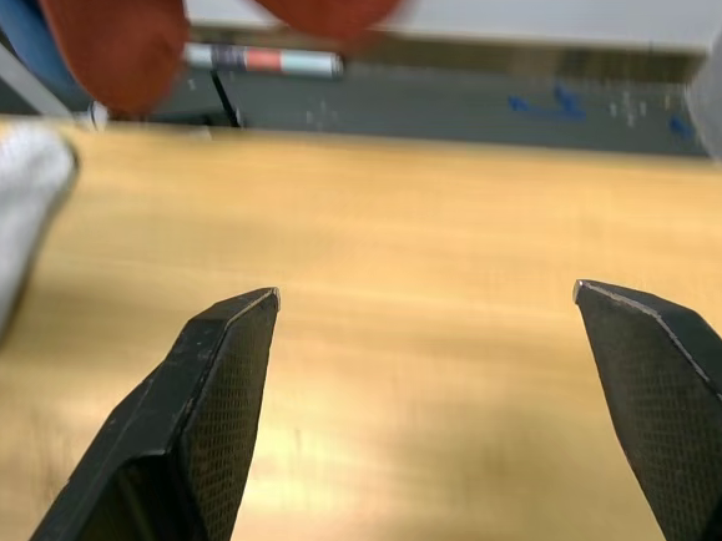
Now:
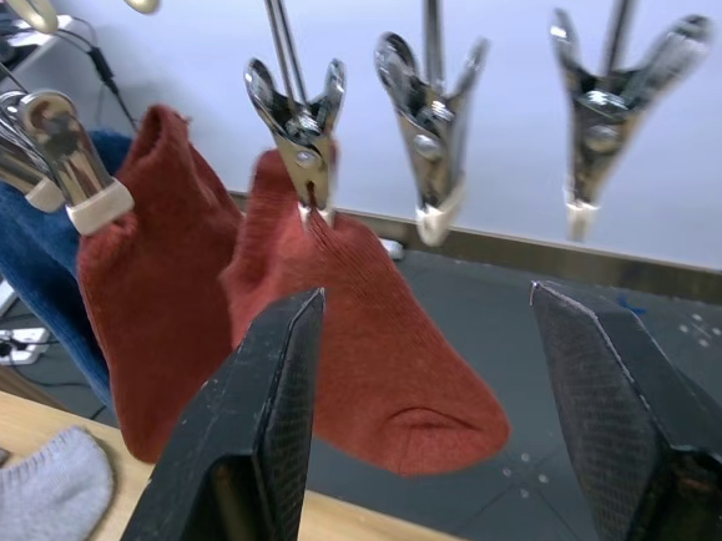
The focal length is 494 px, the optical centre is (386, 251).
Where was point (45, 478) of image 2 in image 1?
[7, 160]
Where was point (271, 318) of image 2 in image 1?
on the gripper
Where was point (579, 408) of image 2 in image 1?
on the gripper
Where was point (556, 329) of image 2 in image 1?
on the gripper
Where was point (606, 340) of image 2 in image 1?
on the gripper
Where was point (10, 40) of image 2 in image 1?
out of view
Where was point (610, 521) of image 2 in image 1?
on the gripper
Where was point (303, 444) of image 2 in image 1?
on the gripper
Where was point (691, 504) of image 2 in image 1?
on the gripper
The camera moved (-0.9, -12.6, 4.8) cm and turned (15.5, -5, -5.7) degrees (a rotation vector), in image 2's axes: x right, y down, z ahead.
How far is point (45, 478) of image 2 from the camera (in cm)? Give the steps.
Match in image 1: (7, 160)
Lens distortion: small
With the camera's turn undone = (7, 160) rotated by (-15.5, 5, 5.7) degrees = (82, 264)
Shift in y = 264 − 478 = -214 px
Pixels from centre = 264 − 251 = 13 px
Depth = (focal length × move down − pixels from centre × move ahead) ÷ shift = (494 × (-12.6) − 13 × 4.8) ÷ (-214) = (-6224.4 − 62.4) ÷ (-214) = -6286.8 ÷ (-214) = 29.4 cm
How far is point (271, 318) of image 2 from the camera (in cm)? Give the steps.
Match in image 1: it moves with the camera, so can't triangulate
Depth ≈ 8.1 cm
